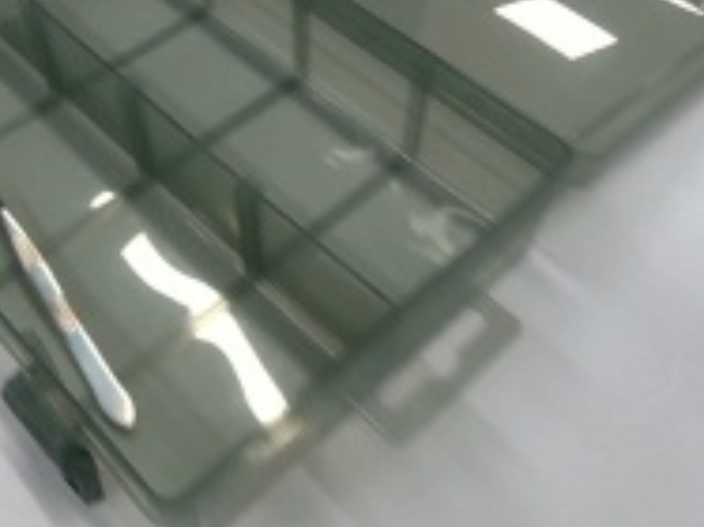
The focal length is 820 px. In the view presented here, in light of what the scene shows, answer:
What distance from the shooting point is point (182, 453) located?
0.200m

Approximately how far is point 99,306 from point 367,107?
0.103 metres

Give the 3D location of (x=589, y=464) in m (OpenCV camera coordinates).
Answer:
(0.058, 0.050, 0.206)

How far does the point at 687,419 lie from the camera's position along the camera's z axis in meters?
0.215

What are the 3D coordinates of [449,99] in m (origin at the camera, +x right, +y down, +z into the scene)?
(0.026, -0.045, 0.227)

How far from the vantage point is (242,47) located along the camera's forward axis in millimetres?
280

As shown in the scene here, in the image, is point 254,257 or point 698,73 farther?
point 698,73

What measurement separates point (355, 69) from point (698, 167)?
0.112 m

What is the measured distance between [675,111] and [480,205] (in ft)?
0.273

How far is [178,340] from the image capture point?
217 mm

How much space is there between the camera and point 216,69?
27.5 centimetres

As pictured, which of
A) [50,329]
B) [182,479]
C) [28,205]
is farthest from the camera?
[28,205]

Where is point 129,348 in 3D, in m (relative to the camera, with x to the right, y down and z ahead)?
(-0.059, 0.023, 0.215)

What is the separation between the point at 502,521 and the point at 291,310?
0.248 ft

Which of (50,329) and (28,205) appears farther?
(28,205)

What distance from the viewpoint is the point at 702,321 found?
0.231 m

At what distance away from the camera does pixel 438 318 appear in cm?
22.7

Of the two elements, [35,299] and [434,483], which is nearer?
[434,483]

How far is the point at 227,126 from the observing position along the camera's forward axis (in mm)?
261

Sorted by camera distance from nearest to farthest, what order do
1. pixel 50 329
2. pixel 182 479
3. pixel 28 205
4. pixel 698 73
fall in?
1. pixel 182 479
2. pixel 50 329
3. pixel 28 205
4. pixel 698 73

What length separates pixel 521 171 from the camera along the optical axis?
23.0cm

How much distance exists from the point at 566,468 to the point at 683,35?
16.9 centimetres

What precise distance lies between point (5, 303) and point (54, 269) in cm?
1.6
